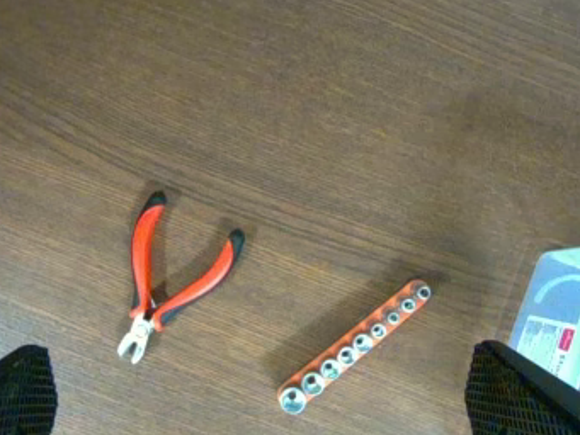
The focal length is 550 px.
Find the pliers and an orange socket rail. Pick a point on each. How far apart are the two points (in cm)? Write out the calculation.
Pliers: pixel (148, 315), depth ≈ 36.0 cm
Orange socket rail: pixel (352, 347), depth ≈ 36.1 cm
Offset across the image ≈ 13.5 cm
Depth offset = 36.1 - 36.0 = 0.1 cm
Distance = √(offset across the image² + depth offset²) = √(13.5² + 0.1²) = 13.5 cm
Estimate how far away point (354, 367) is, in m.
0.364
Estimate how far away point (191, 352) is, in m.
0.364
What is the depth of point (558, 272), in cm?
34.5
